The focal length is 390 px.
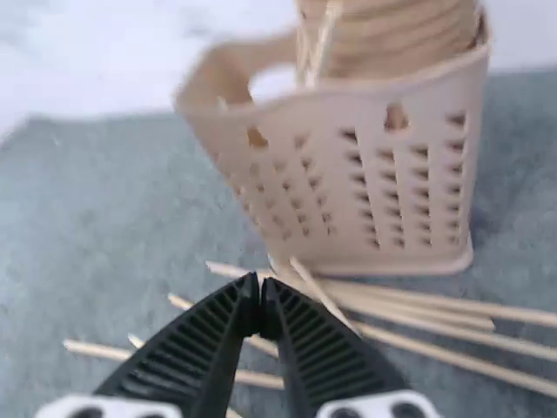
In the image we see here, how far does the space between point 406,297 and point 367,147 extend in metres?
0.11

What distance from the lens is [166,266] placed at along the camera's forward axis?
32.8 centimetres

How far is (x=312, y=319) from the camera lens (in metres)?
0.10

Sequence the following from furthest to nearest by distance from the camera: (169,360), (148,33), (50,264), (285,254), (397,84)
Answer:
(148,33) → (50,264) → (285,254) → (397,84) → (169,360)

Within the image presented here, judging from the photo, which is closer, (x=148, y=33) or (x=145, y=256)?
(x=145, y=256)

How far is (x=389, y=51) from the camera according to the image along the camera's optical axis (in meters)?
0.16

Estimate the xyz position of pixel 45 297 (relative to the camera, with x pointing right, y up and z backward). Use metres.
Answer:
(-0.211, -0.077, -0.345)

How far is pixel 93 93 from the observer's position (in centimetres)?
58.4

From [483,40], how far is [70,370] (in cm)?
32.9

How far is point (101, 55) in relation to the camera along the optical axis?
20.70 inches

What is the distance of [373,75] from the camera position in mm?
167

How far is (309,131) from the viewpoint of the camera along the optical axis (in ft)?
0.62

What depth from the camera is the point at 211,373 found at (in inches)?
3.38

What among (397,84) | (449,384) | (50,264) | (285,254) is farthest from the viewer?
(50,264)

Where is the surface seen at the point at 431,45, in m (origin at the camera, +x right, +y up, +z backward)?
(0.057, 0.065, -0.156)

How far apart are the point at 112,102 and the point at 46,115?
0.476ft

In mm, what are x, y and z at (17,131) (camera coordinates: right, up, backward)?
(-418, 122, -610)

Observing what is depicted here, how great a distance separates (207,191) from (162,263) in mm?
82

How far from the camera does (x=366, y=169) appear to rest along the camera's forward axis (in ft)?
0.67

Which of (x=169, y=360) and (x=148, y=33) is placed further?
(x=148, y=33)

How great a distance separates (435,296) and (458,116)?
12.3 cm

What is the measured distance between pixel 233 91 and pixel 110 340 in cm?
20.6

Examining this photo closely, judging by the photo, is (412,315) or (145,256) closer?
(412,315)
